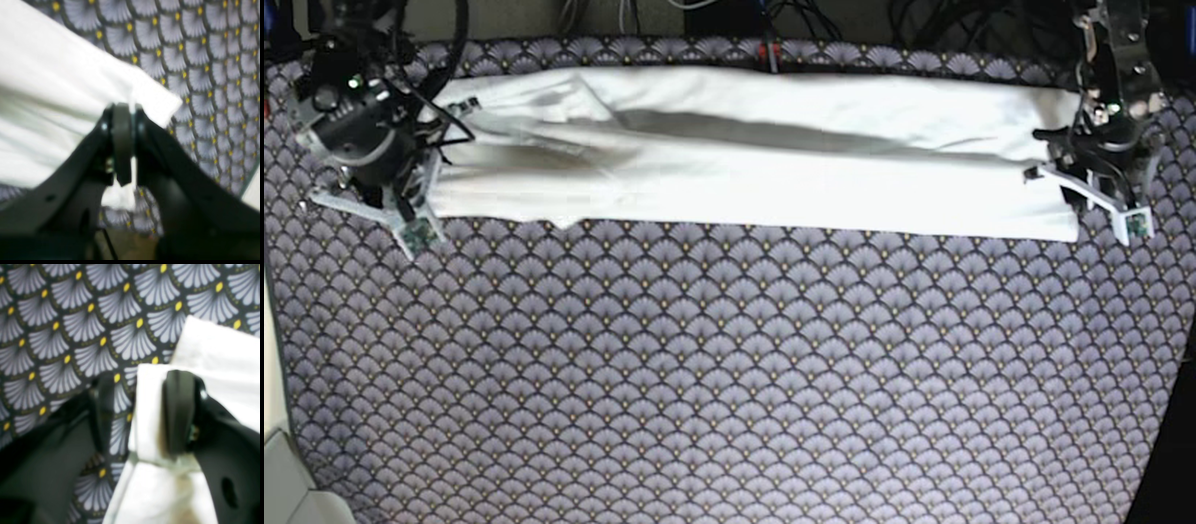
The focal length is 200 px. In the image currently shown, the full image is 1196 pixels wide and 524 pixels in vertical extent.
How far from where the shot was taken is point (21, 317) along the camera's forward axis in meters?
0.150

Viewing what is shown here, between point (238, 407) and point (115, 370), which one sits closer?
point (238, 407)

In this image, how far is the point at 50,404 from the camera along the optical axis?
5.42 inches

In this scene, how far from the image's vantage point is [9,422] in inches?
5.62

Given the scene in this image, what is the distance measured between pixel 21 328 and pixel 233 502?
16.6 centimetres

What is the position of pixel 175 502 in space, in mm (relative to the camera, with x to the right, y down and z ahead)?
(25, 59, 105)

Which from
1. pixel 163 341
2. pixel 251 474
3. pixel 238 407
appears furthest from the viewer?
pixel 163 341

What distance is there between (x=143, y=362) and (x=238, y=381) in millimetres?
57

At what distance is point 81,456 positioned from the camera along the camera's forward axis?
88 mm

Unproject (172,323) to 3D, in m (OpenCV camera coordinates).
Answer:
(0.028, -0.046, 0.125)

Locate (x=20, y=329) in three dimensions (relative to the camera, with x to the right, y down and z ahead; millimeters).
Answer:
(-80, -47, 149)

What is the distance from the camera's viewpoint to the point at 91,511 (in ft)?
0.410

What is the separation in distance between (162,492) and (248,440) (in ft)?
0.210

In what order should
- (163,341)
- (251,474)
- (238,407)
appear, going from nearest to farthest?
(251,474), (238,407), (163,341)

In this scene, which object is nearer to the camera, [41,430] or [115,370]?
[41,430]

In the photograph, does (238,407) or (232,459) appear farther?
(238,407)

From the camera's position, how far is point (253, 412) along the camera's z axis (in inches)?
4.09

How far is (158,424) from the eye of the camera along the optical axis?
0.107 metres

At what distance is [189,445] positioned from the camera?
91 millimetres

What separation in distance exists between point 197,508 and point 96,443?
65mm

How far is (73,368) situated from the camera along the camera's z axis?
0.137m

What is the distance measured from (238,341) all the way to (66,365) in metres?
0.111
